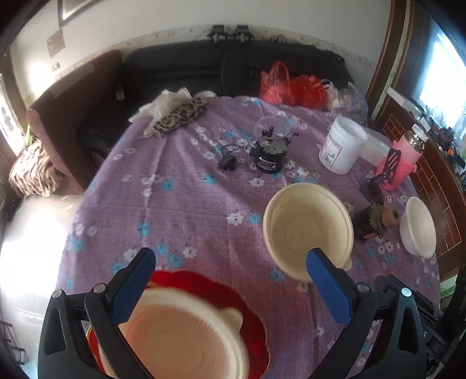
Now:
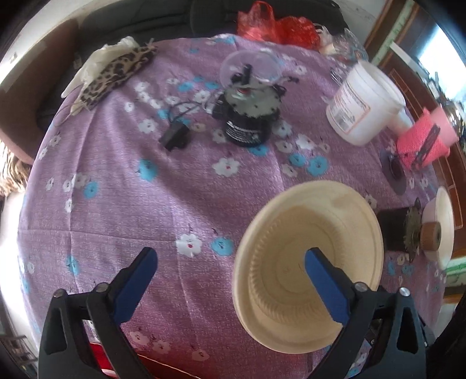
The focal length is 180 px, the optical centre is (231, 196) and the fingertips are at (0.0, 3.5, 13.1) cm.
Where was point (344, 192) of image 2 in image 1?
[324, 192]
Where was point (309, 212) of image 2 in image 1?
[302, 203]
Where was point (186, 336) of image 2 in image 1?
[225, 278]
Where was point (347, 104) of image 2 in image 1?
[329, 147]
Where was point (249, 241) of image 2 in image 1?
[268, 214]
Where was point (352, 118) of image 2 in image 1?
[333, 156]
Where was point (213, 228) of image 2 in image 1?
[250, 209]
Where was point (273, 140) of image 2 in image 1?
[284, 170]
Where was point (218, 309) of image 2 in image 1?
[250, 257]
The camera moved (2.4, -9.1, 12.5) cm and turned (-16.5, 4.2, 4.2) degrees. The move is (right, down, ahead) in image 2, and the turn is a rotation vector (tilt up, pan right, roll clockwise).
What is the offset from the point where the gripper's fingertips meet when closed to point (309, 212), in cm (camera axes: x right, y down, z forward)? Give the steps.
Match in image 1: (302, 203)
Lens distortion: small
With the camera's turn undone = (302, 203) rotated by (16.5, -4.2, -4.2) degrees = (288, 146)
Shift in y = 146 - 212 = -66 px
Pixels from centre = 146 - 196 = -50 px
Depth = (focal length * move down - pixels from centre * move ahead) / shift = (180 * (-9.1) - (-50) * 12.5) / (-66) = (-1638 - (-625)) / (-66) = -1013 / (-66) = 15.3 cm
Right of the camera ~ 7.2 cm
Down from the camera ~ 1.4 cm
Offset = (right, down, depth) - fingertips = (7.2, 1.4, 15.3) - (0.0, 3.5, 13.1) = (7.2, -2.1, 2.2) cm
Between the fingers? no
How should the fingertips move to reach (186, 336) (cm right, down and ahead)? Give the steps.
Match in image 1: (225, 278)
Lens distortion: too large to triangulate
Depth by eye ~ 13.1 cm
Right of the camera ~ -4.4 cm
Down from the camera ~ 13.5 cm
Offset = (right, down, depth) - fingertips = (-4.4, 13.5, 13.1) - (0.0, 3.5, 13.1) = (-4.4, 10.0, 0.0) cm
Between the fingers? no
